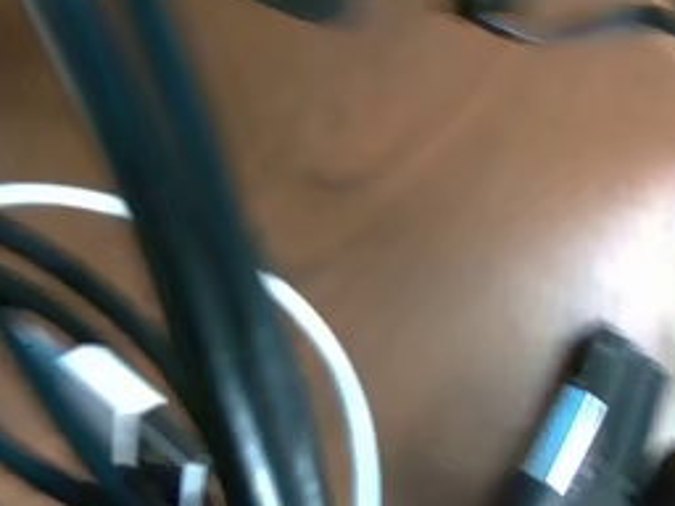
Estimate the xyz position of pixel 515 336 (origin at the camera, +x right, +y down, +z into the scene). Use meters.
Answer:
(0.110, 0.052, 0.530)

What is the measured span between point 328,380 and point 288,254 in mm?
75

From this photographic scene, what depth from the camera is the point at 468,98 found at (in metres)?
0.62

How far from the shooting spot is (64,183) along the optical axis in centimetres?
42.9

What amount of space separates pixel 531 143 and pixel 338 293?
0.755ft

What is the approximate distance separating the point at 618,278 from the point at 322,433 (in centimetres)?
28.0

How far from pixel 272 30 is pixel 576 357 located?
28.4 cm

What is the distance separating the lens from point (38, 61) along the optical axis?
0.46 m

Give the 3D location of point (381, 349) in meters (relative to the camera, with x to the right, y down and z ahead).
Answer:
(0.024, 0.054, 0.476)

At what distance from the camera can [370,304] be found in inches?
19.19

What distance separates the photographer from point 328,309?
1.545ft

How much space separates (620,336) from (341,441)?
0.707ft

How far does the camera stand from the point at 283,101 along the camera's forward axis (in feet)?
1.74

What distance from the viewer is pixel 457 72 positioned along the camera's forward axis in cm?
62.9

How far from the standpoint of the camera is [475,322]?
0.52 meters

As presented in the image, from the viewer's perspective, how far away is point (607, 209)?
64.0 centimetres

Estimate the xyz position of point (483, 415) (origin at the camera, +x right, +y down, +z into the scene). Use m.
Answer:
(0.084, 0.094, 0.488)

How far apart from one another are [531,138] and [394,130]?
0.13 metres
